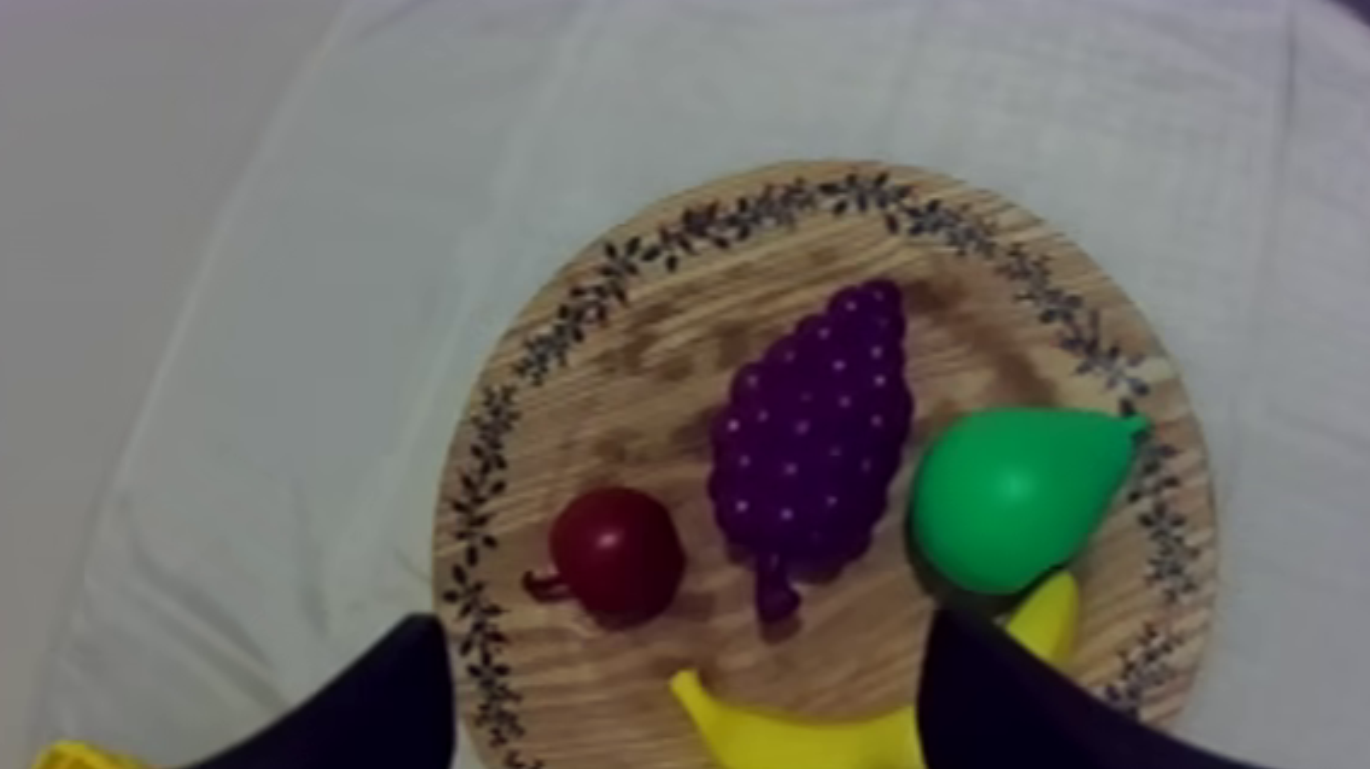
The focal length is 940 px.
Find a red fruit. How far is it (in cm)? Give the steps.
Location: (616, 541)
Edges: (550, 530), (680, 574)
Apparent size = √((680 − 550)² + (574 − 530)²) = 137 px
Actual size ≈ 5.4 cm
Depth = focal length × actual size ÷ apparent size = 940 × 5.4 ÷ 137 = 37.1 cm
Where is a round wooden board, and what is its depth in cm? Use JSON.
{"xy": [700, 280], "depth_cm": 40.6}
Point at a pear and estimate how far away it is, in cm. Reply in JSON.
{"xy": [1026, 466], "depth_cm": 29.4}
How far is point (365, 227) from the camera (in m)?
0.494
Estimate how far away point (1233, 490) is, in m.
0.318
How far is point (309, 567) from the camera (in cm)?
45.1
